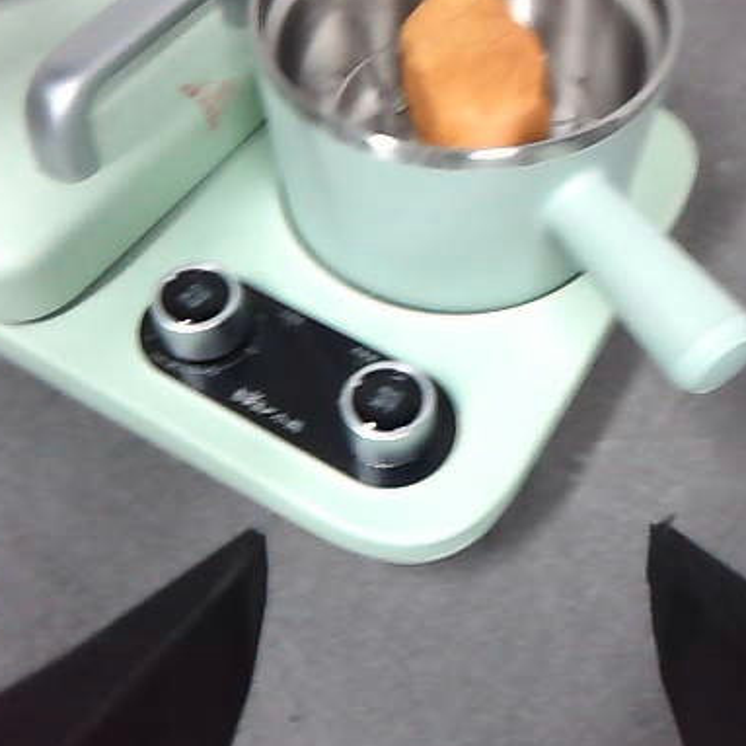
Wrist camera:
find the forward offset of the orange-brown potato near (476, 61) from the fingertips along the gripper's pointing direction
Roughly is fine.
23 cm
